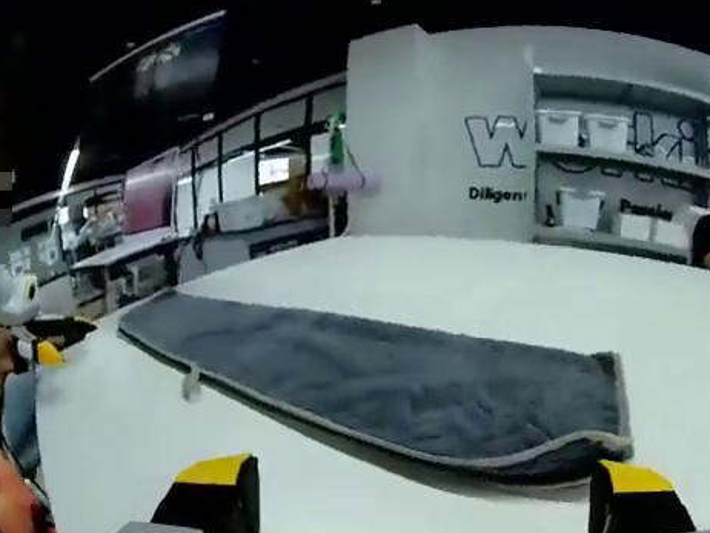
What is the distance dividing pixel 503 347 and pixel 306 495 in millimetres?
213

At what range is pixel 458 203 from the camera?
2.706m

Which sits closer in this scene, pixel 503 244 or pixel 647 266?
pixel 647 266

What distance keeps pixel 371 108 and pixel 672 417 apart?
10.292 ft

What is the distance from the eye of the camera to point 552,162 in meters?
2.181

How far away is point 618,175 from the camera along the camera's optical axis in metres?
1.891

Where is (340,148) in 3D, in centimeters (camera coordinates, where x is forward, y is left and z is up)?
(261.8, 15.2, 99.3)

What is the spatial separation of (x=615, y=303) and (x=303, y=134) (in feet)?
14.042

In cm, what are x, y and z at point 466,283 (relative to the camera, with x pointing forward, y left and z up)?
(55.3, -19.6, -2.8)

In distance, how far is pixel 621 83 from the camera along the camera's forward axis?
1.354 meters

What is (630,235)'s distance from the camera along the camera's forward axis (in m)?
1.555

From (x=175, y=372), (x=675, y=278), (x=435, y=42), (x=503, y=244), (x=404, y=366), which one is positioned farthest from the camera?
(x=435, y=42)

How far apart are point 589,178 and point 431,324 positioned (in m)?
2.522

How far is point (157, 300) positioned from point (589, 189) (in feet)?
9.063

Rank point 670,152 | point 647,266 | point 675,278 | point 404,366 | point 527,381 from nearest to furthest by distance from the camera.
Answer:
1. point 527,381
2. point 404,366
3. point 675,278
4. point 647,266
5. point 670,152

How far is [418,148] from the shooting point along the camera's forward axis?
274.5 cm

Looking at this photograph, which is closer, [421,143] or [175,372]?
[175,372]

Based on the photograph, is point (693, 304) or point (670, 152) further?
point (670, 152)

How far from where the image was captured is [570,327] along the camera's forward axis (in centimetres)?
32.9

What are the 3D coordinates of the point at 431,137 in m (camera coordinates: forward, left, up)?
(2.699, -0.624, 1.170)

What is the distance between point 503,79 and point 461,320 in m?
2.746

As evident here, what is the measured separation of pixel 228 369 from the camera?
0.974 ft

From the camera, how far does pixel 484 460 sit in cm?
14.3
